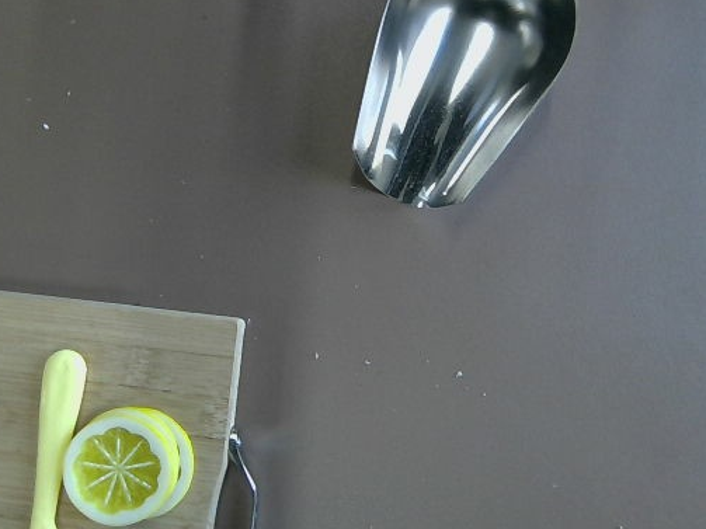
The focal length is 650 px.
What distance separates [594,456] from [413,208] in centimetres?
17.1

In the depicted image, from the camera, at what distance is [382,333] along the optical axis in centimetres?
37.0

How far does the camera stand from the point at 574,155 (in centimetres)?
36.7

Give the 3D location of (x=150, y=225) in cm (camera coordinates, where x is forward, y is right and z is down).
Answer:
(37.2, -11.7, -2.3)

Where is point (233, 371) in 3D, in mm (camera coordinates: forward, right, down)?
(357, -65, 58)

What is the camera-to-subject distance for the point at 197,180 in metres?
0.371

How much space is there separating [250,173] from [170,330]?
0.099 metres

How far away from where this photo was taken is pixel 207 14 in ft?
1.216

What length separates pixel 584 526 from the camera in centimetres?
36.9

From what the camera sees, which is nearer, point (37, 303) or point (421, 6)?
point (421, 6)

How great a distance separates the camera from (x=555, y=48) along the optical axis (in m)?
0.331

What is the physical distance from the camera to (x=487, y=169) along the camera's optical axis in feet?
1.138

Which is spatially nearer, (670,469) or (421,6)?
(421,6)

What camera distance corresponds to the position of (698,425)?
14.45 inches

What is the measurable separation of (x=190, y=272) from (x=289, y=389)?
8.8cm

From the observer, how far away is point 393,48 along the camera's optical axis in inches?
13.26

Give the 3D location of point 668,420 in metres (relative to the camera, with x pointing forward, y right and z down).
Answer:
(0.367, 0.175, 0.086)

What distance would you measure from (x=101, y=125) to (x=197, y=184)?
0.217ft

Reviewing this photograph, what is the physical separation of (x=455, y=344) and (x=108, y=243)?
0.679ft

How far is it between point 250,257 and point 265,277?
0.014 meters
